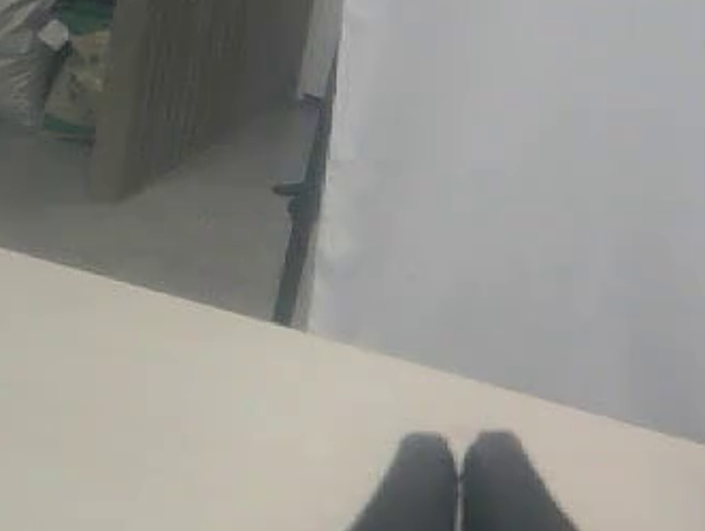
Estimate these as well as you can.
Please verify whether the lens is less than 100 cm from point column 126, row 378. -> Yes
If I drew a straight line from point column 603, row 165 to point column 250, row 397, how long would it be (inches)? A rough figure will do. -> Best guess: 16 in.
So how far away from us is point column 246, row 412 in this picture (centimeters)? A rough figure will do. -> About 58 cm.
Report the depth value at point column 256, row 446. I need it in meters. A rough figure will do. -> Around 0.55 m.
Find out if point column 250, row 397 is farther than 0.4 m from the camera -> Yes
